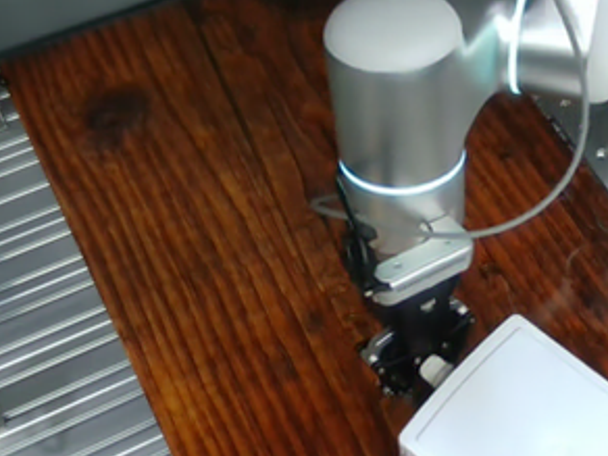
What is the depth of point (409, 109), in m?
0.668
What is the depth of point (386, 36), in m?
0.624
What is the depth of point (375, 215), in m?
0.749
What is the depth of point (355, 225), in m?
0.784
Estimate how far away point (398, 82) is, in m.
0.650
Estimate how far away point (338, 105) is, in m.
0.693
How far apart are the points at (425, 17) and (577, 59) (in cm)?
15.1
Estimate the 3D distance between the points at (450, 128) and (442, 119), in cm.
1.5
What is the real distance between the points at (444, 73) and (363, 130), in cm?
7.2
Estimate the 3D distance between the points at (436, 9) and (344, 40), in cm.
6.5
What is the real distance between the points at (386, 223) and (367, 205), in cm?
2.1
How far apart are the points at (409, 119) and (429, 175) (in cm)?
5.7
